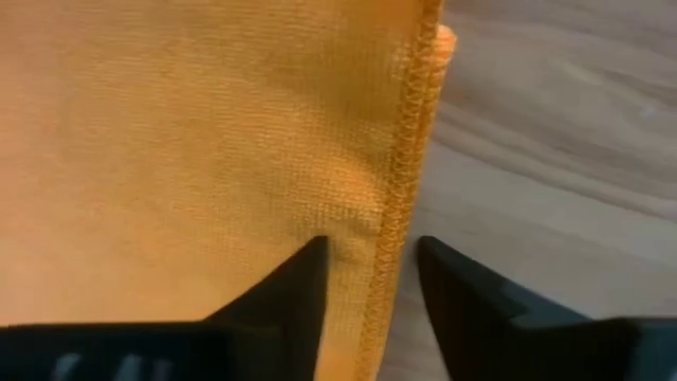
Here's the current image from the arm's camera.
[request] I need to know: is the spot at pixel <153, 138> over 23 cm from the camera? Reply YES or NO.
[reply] NO
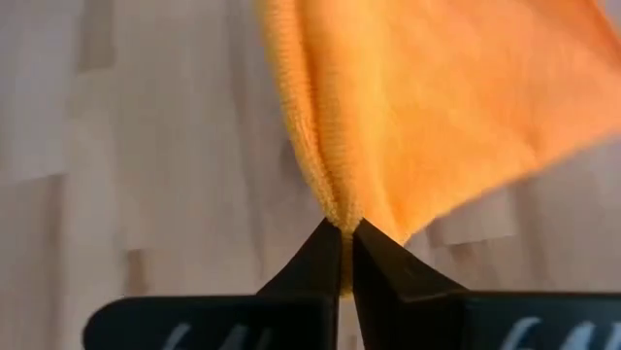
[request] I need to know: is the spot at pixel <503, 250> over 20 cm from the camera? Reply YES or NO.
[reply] NO
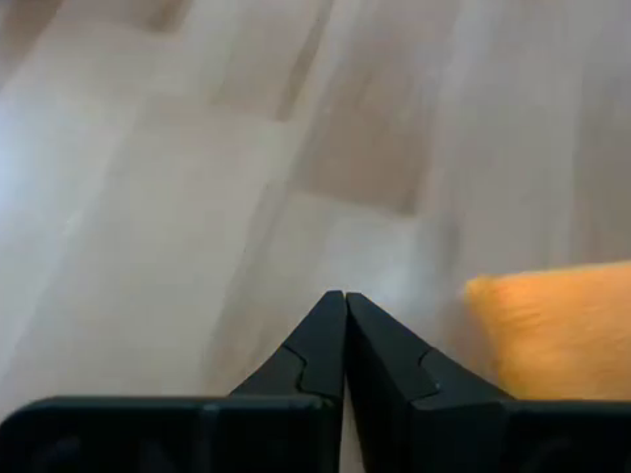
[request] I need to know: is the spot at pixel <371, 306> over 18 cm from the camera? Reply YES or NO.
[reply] NO
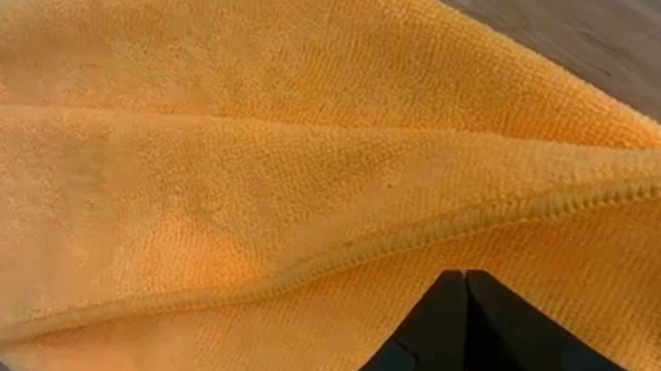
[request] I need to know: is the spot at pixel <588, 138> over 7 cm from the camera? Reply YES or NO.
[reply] YES
